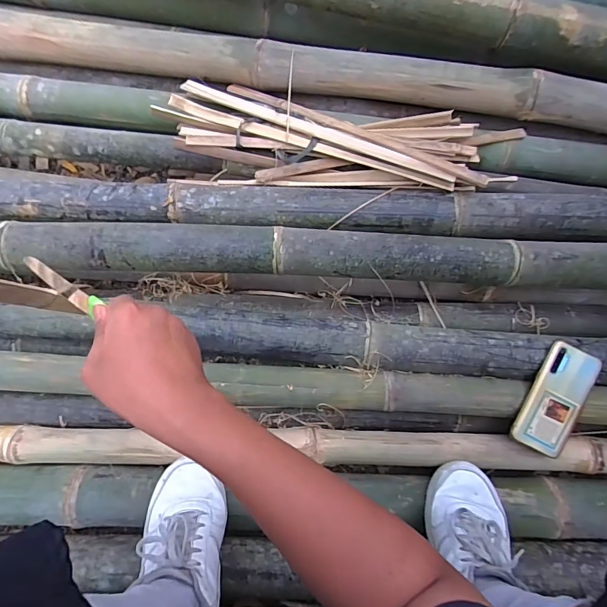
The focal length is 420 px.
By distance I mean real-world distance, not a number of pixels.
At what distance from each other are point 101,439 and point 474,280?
0.613 meters

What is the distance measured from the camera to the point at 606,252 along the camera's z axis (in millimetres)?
645

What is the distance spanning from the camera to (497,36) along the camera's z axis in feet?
2.466

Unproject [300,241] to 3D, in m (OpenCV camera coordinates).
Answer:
(-0.004, -0.090, 0.610)

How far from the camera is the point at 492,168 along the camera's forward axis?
31.49 inches

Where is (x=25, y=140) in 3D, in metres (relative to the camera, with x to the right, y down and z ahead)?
(-0.497, -0.291, 0.748)

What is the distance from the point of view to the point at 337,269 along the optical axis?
622mm

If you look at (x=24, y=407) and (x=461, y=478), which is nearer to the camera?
(x=461, y=478)

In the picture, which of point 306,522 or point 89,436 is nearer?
point 306,522

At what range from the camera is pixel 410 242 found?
2.050 ft

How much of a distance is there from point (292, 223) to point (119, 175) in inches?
16.51

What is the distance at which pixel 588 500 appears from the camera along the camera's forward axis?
2.054 feet

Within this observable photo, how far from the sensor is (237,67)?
792 millimetres

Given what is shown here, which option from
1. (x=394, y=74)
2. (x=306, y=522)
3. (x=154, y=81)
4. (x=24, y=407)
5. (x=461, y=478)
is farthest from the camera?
(x=154, y=81)

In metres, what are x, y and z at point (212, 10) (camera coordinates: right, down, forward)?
(-0.186, -0.601, 0.858)

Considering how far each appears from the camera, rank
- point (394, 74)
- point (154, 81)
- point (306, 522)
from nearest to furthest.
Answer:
point (306, 522)
point (394, 74)
point (154, 81)

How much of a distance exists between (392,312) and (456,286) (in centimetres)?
13.9

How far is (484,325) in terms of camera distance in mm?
697

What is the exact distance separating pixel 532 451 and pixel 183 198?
2.202 feet

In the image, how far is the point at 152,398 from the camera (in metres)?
0.296

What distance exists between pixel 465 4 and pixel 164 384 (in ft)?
2.632

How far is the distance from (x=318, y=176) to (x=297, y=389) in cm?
36.5

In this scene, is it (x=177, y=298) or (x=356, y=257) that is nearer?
(x=356, y=257)
